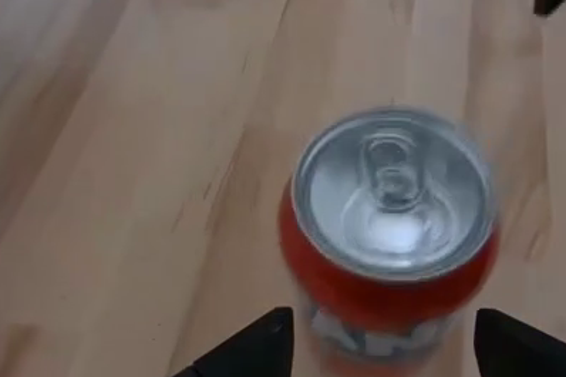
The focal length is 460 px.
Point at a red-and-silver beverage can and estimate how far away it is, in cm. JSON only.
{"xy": [388, 205], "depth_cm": 12.3}
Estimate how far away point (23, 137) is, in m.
0.28
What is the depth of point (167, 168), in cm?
27.2
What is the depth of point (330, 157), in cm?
13.1
